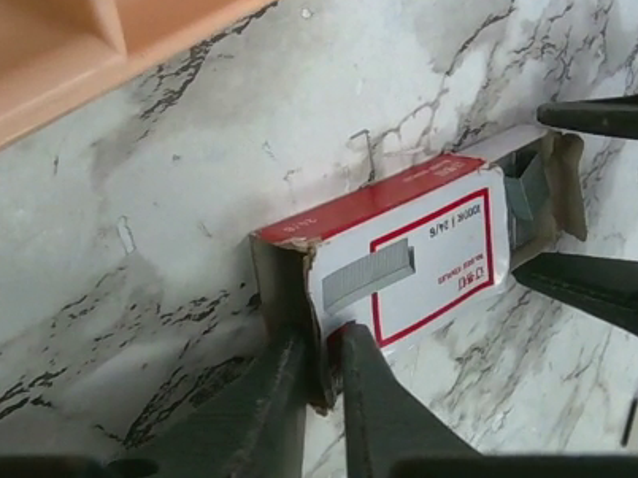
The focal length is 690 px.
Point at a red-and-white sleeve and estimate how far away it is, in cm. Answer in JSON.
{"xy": [402, 256], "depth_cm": 15.4}
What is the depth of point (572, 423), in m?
0.290
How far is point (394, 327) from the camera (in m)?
0.157
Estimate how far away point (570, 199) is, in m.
0.210
